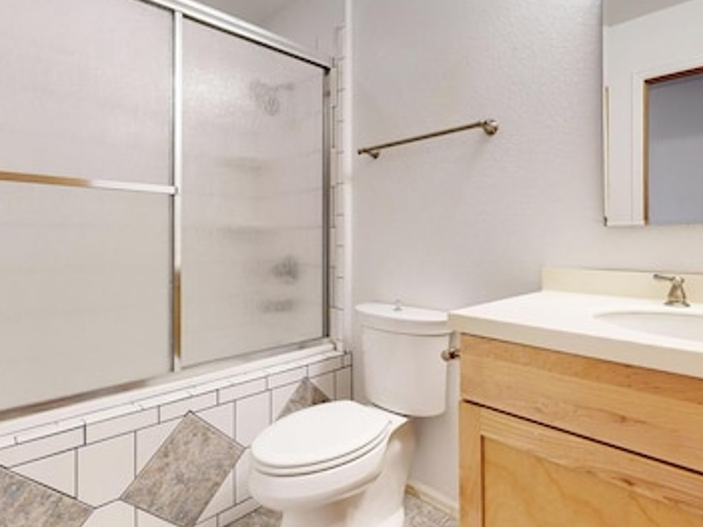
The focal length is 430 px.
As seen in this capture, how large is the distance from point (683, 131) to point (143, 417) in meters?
1.67

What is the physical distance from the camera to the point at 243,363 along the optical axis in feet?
5.44

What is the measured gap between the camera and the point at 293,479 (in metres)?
1.13

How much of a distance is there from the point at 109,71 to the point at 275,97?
1.95ft

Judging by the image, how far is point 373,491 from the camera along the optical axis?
4.67ft

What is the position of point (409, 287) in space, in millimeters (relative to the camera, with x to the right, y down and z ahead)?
(237, 85, 1637)

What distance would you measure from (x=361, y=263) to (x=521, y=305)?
94 cm

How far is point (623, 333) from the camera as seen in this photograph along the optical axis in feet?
2.26

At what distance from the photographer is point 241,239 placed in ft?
5.49

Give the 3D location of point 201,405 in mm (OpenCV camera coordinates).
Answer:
(-469, 453, 1489)

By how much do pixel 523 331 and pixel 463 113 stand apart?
911 millimetres

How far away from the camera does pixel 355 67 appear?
1821 millimetres

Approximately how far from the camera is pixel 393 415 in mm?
1392

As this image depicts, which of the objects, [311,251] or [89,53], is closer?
[89,53]

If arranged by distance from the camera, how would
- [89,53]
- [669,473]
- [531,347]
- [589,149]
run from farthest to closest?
[89,53]
[589,149]
[531,347]
[669,473]

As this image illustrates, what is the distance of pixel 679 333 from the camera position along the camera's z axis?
2.89ft

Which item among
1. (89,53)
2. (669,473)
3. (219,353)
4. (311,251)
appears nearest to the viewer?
(669,473)

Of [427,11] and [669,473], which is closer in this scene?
[669,473]

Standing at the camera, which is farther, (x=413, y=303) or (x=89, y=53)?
(x=413, y=303)

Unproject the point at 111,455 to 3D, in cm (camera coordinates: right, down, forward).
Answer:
(-66, 53, 132)

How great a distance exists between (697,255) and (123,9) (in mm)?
1757

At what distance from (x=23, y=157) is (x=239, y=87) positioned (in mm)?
724

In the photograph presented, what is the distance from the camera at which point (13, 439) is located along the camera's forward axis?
3.91 ft
